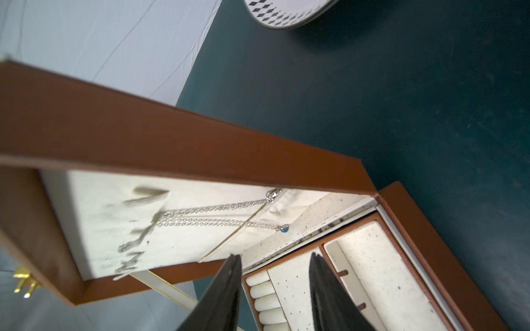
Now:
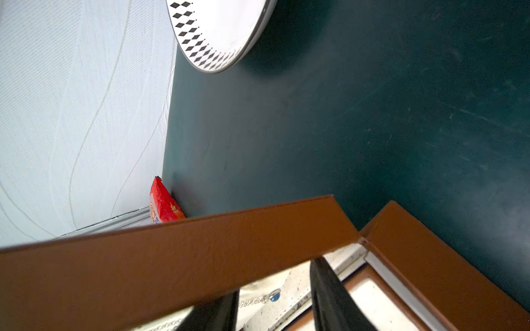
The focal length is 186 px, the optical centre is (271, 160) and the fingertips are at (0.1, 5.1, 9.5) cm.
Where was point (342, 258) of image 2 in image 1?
[355, 207]
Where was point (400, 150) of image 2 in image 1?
[418, 143]
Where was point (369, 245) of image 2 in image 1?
[380, 200]
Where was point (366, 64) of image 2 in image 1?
[414, 64]
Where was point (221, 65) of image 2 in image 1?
[282, 24]
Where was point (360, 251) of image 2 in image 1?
[371, 203]
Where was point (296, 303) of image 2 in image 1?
[299, 238]
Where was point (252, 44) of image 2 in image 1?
[320, 14]
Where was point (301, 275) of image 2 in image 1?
[312, 217]
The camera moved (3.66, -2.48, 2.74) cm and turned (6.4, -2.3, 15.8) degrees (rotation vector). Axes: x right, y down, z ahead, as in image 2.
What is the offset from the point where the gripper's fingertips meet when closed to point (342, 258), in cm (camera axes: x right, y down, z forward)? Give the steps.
Same point in image 1: (355, 207)
Lens distortion: small
With the camera's turn undone = (355, 207) rotated by (-6.4, 2.3, -15.8) degrees = (380, 203)
Parallax in y = 203 - 258 = -55 px
Pixels from centre = 203 - 160 = 43 px
Depth = (focal length × move down - pixels from centre × move ahead) / parallax = (186 × (-2.48) - 43 × 2.74) / (-55) = (-461.28 - 117.82) / (-55) = -579.1 / (-55) = 10.5 cm
Right of the camera ≈ 4.0 cm
Down from the camera ≈ 5.2 cm
From the fingertips = (right, down, depth) - fingertips = (4.0, 5.2, 10.5) - (0.1, 5.1, 9.5) = (3.9, 0.1, 1.0) cm
Between the fingers? maybe
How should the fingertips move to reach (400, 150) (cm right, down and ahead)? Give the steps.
Same point in image 1: (418, 143)
Lens distortion: small
With the camera's turn undone = (418, 143) rotated by (-6.4, 2.3, -15.8) degrees = (420, 122)
Parallax in y = 122 - 150 = -28 px
Pixels from centre = 122 - 160 = -38 px
Depth = (focal length × move down - pixels from centre × move ahead) / parallax = (186 × (-2.48) - (-38) × 2.74) / (-28) = (-461.28 - (-104.12)) / (-28) = -357.16 / (-28) = 12.8 cm
Right of the camera = (x - centre x) × depth / focal length = (400 - 271) × 12.8 / 186 = 8.9 cm
Down from the camera = (y - centre y) × depth / focal length = (150 - 160) × 12.8 / 186 = -0.7 cm
From the fingertips = (right, down, depth) - fingertips = (8.9, -0.7, 12.8) - (0.1, 5.1, 9.5) = (8.8, -5.8, 3.3) cm
Between the fingers? no
